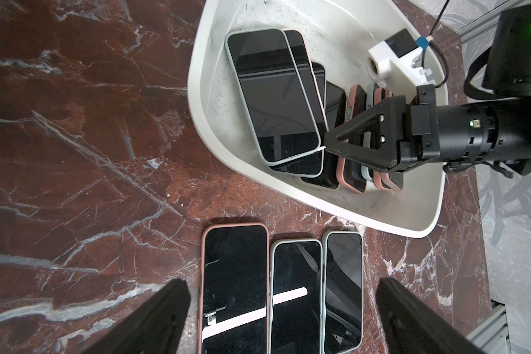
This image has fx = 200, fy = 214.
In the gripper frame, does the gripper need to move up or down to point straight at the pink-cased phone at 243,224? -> Down
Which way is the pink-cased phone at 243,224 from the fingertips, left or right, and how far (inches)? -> Left by 1.7 in
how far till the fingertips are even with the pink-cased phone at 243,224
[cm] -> ~11.4 cm
